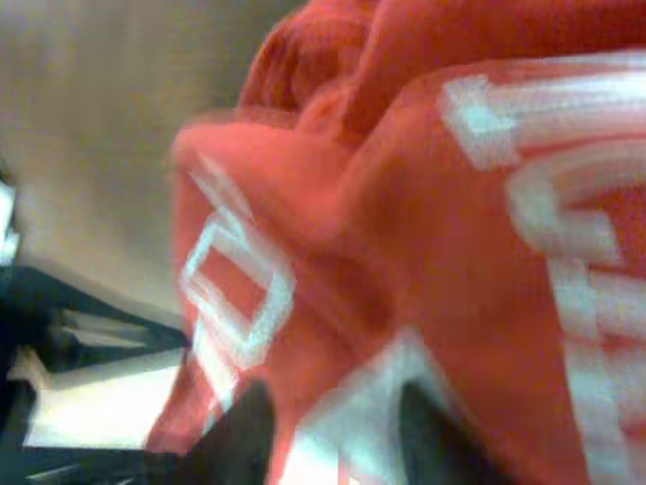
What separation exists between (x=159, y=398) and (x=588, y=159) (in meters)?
0.276

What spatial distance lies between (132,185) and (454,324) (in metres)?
0.214

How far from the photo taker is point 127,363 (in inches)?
7.97

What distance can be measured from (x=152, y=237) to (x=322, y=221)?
0.560 ft

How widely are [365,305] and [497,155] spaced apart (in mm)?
38

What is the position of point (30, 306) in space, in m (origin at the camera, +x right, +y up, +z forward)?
(-0.116, -0.025, 0.175)

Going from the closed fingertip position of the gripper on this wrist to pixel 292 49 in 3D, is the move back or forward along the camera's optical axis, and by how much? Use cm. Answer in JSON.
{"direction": "forward", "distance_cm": 4.3}

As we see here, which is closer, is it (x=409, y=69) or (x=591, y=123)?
(x=591, y=123)

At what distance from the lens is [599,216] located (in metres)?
0.062

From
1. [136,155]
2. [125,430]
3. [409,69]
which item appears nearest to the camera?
[409,69]

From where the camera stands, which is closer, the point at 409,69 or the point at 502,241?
the point at 502,241

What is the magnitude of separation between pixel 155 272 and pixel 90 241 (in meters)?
0.083

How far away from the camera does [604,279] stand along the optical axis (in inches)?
2.45

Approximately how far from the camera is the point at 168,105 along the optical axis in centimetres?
20.3

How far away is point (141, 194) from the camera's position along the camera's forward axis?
0.236 meters

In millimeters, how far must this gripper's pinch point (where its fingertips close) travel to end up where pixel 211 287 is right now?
54

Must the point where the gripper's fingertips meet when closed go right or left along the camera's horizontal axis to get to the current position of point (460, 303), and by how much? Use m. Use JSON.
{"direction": "right", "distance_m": 0.021}

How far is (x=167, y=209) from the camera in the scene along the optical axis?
221mm

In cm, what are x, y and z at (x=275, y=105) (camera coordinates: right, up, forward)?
(-1.6, 4.7, 15.0)

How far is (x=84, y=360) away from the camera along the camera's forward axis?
0.205 m

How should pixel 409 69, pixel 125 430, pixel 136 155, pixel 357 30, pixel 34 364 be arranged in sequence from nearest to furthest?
pixel 409 69 < pixel 357 30 < pixel 34 364 < pixel 136 155 < pixel 125 430

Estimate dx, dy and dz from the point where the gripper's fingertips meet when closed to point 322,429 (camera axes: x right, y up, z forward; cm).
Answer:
(-0.2, -0.5, -0.1)

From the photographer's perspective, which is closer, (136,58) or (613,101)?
(613,101)

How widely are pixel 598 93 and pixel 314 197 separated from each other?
0.183ft

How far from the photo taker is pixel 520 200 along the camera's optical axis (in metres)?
0.066

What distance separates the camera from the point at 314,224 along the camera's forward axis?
0.095 meters

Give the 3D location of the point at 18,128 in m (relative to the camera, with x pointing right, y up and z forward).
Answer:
(-0.240, 0.090, 0.346)
